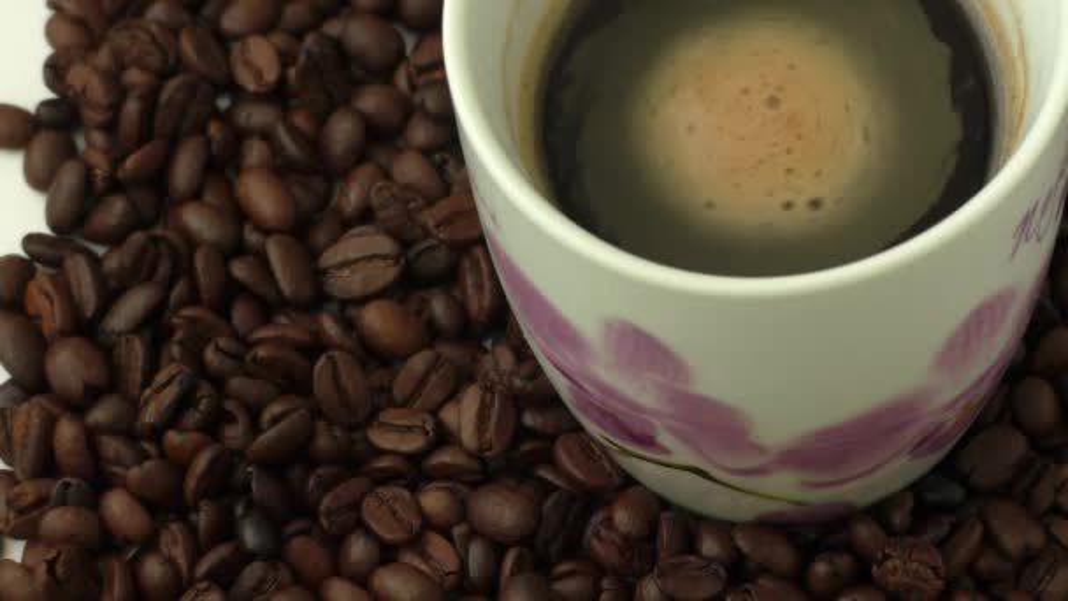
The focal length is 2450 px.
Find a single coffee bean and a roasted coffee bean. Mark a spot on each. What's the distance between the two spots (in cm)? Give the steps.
Single coffee bean: pixel (360, 264), depth ≈ 34.0 cm
Roasted coffee bean: pixel (480, 287), depth ≈ 33.5 cm
Difference across the image ≈ 1.7 cm
Depth difference = 34.0 - 33.5 = 0.5 cm
Total distance = sqrt(difference across the image^2 + depth difference^2) = sqrt(1.7^2 + 0.5^2) = 1.8 cm
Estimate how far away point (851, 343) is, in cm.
26.2
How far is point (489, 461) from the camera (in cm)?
32.7
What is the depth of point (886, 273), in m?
0.25
